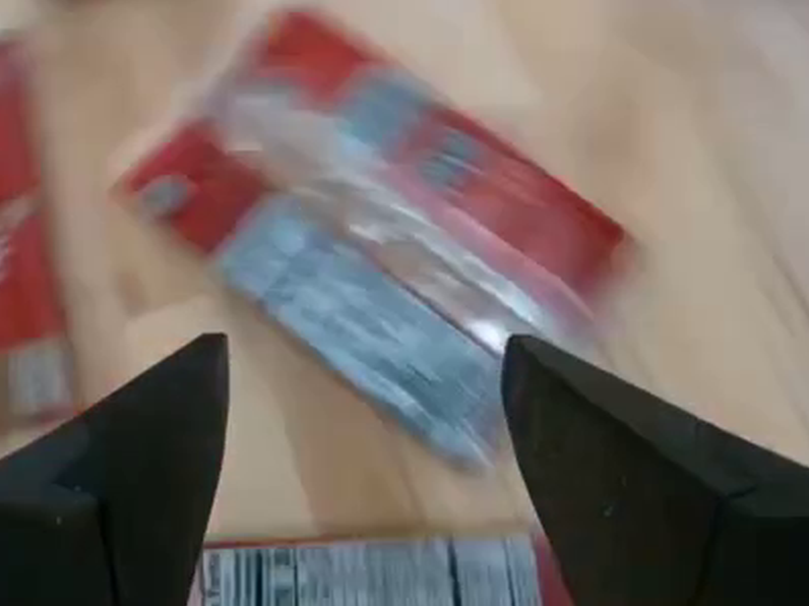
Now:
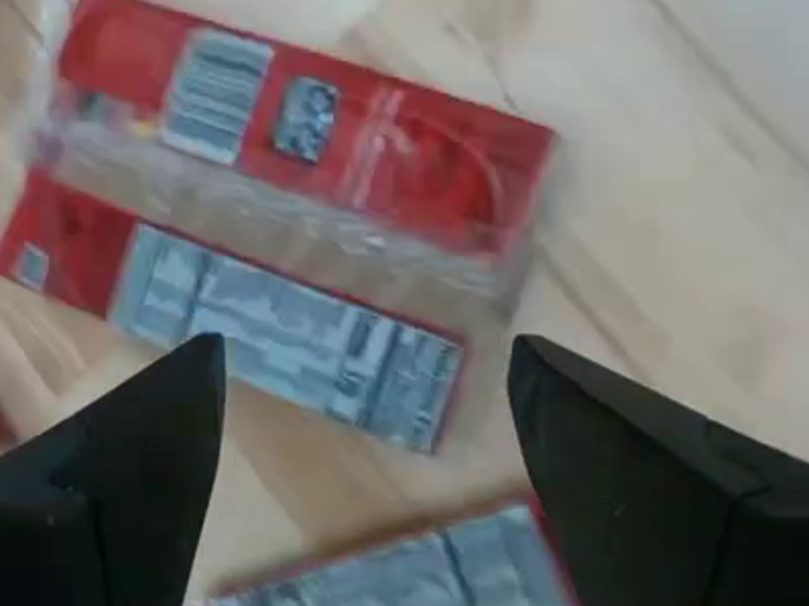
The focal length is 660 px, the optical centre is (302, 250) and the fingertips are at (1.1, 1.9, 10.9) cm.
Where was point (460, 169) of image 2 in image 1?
[552, 236]
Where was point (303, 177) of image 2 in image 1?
[428, 199]
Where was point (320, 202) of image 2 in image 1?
[435, 222]
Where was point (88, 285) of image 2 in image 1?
[205, 225]
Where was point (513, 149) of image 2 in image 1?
[595, 235]
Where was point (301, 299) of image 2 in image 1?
[394, 297]
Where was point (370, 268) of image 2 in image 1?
[459, 289]
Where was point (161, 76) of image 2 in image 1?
[337, 85]
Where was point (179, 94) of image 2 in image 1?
[349, 103]
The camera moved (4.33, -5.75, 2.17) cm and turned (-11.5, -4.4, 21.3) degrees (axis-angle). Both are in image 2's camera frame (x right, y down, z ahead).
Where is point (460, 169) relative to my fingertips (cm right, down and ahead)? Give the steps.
Same point in image 1: (552, 236)
Lens distortion: small
With the camera's turn undone = (552, 236) rotated by (11.5, 4.4, -21.3) degrees = (573, -6)
Parallax in y = -6 - 169 = -175 px
Pixels from centre = -6 - 250 = -256 px
Depth = (focal length * move down - pixels from centre * move ahead) / parallax = (660 * (-5.75) - (-256) * 2.17) / (-175) = (-3795 - (-555.52)) / (-175) = -3239.48 / (-175) = 18.5 cm
Right of the camera = (x - centre x) * depth / focal length = (460 - 302) * 18.5 / 660 = 4.4 cm
Down from the camera = (y - centre y) * depth / focal length = (169 - 250) * 18.5 / 660 = -2.3 cm
Offset = (right, down, depth) - fingertips = (4.4, -2.3, 18.5) - (1.1, 1.9, 10.9) = (3.3, -4.2, 7.6) cm
Between the fingers? no
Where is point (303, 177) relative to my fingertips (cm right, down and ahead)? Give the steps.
Same point in image 1: (428, 199)
Lens distortion: small
With the camera's turn undone = (428, 199) rotated by (11.5, 4.4, -21.3) degrees = (433, 7)
Parallax in y = 7 - 177 = -170 px
Pixels from centre = 7 - 250 = -243 px
Depth = (focal length * move down - pixels from centre * move ahead) / parallax = (660 * (-5.75) - (-243) * 2.17) / (-170) = (-3795 - (-527.31)) / (-170) = -3267.69 / (-170) = 19.2 cm
Right of the camera = (x - centre x) * depth / focal length = (303 - 302) * 19.2 / 660 = 0.0 cm
Down from the camera = (y - centre y) * depth / focal length = (177 - 250) * 19.2 / 660 = -2.1 cm
Offset = (right, down, depth) - fingertips = (0.0, -2.1, 19.2) - (1.1, 1.9, 10.9) = (-1.1, -4.0, 8.3) cm
Between the fingers? no
